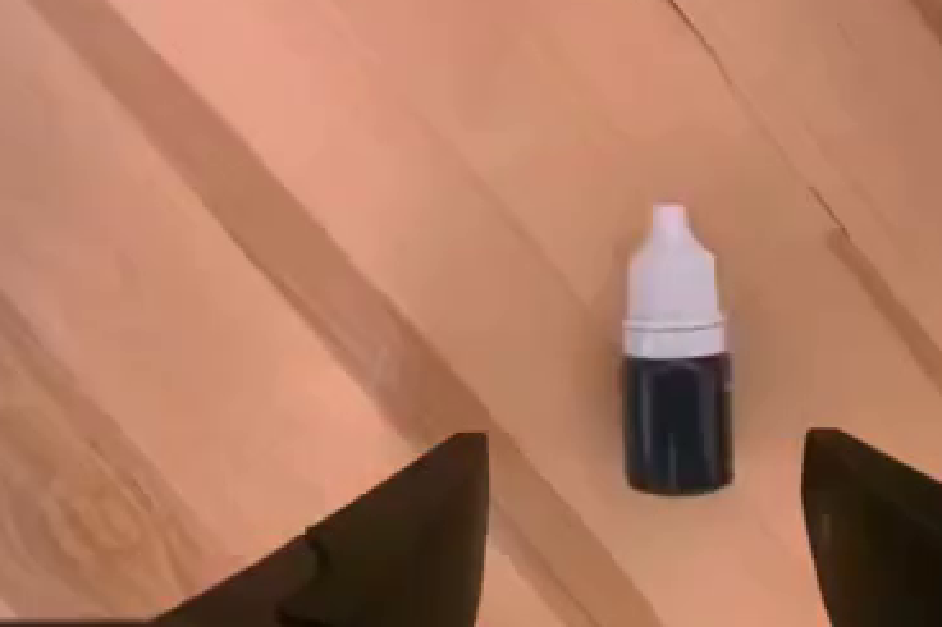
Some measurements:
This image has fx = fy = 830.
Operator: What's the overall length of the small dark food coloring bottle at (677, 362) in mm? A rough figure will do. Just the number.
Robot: 49
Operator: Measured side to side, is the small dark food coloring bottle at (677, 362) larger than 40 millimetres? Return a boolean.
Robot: False
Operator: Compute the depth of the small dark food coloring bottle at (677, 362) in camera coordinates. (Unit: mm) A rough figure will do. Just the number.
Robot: 137
